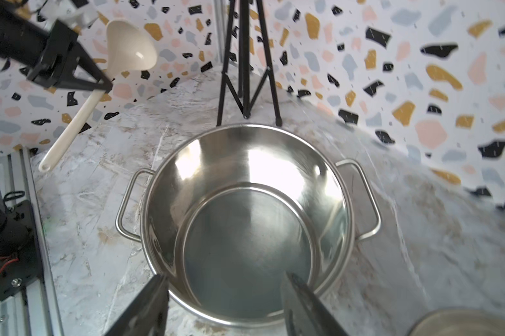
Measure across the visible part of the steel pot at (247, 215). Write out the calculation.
Real span: about 25.6 cm
Edge pixels: (190, 139), (319, 296)
Span in pixels = sqrt((319 - 190)^2 + (296 - 139)^2) = 203 px
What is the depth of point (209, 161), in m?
0.40
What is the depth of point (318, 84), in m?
0.62
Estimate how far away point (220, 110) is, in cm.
54.9
